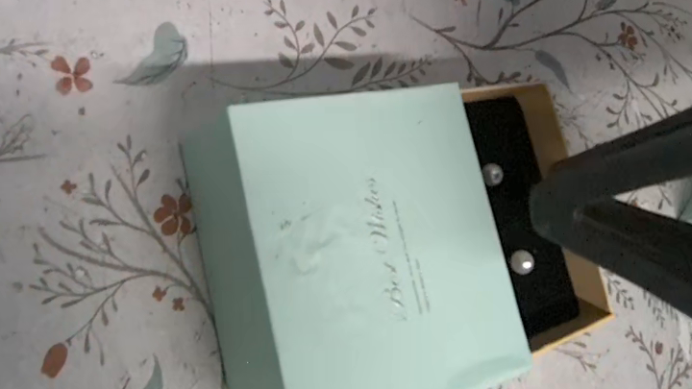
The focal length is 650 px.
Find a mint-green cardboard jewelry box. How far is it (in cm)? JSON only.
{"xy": [347, 235], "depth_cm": 18.5}
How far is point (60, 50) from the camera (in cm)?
19.5
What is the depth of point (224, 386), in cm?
19.4
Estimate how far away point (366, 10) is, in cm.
26.2
